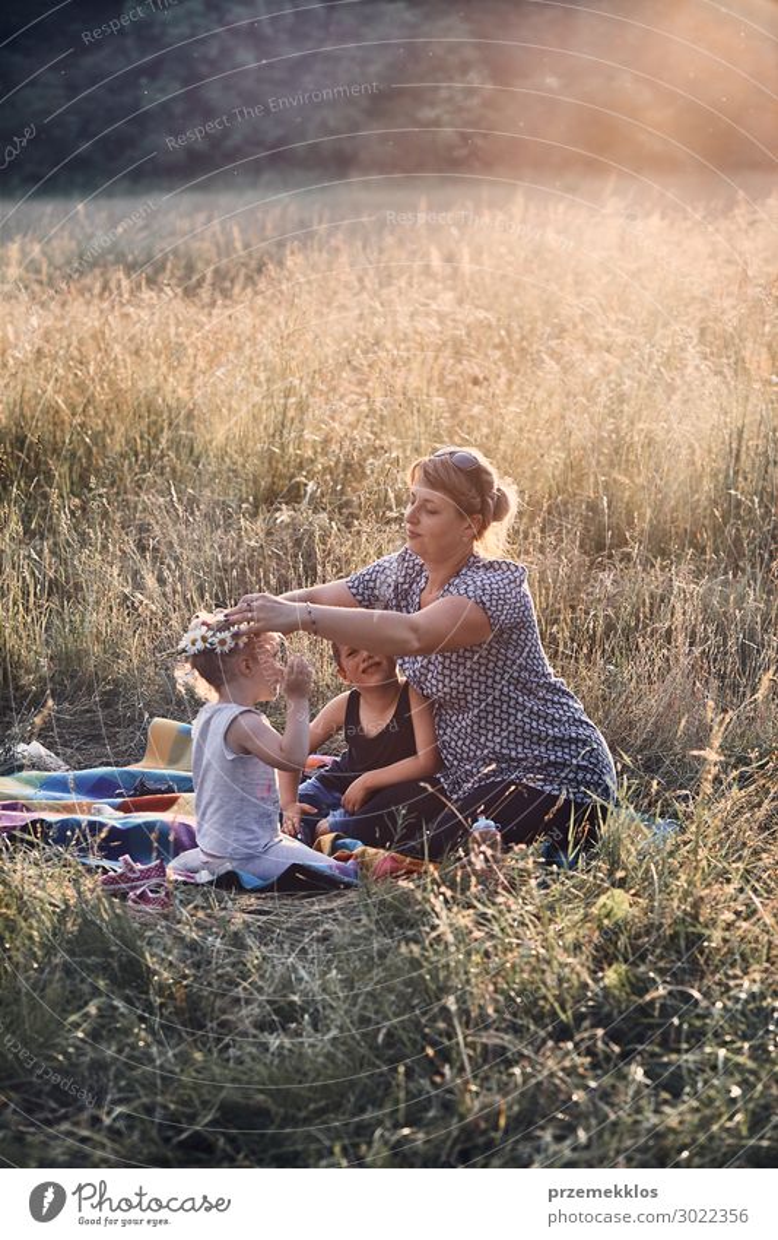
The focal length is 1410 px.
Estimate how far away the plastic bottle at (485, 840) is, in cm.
360.5
